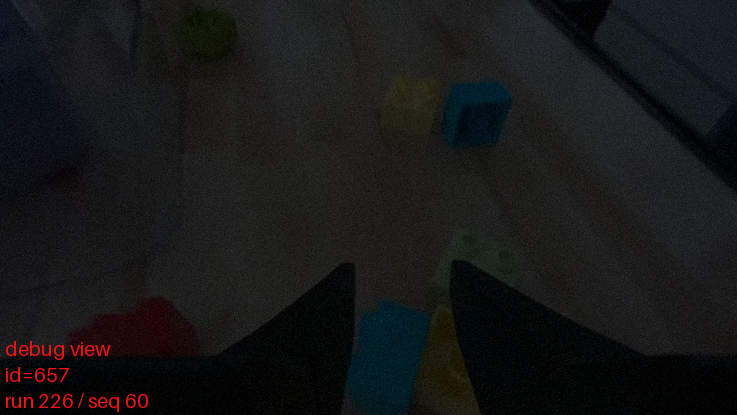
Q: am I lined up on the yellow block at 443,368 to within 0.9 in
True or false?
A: False.
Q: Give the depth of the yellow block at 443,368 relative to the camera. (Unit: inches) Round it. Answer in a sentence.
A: I'd estimate 5 in.
